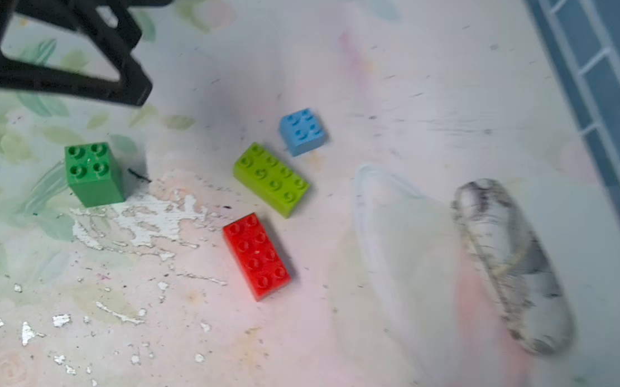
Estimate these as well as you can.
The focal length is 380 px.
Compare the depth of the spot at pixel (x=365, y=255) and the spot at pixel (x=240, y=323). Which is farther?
spot at pixel (x=365, y=255)
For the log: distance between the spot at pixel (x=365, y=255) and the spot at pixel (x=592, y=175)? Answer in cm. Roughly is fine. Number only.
30
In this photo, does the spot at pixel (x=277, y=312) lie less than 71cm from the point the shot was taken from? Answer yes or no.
Yes
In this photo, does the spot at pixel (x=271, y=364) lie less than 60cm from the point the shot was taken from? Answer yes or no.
Yes
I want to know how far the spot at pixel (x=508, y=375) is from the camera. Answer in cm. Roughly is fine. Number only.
33
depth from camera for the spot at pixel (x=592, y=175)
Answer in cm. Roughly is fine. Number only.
46
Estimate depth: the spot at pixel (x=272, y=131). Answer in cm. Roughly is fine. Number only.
38
